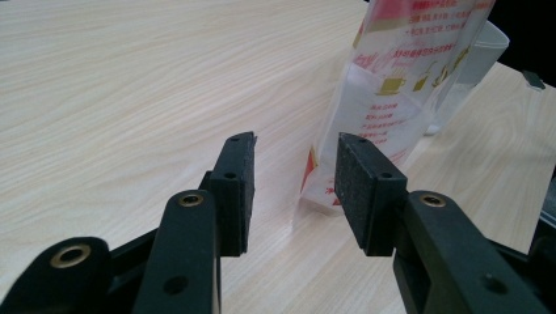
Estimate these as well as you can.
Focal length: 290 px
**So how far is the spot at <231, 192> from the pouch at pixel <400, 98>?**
11.5 cm.

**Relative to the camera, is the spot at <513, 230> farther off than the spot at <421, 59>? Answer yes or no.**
Yes.

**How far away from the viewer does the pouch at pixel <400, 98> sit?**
15.2 cm.

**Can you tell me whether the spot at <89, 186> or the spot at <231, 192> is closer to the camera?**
The spot at <231, 192>.

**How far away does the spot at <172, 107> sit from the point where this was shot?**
27.2 cm.

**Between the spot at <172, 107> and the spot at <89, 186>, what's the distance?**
10.2 cm.

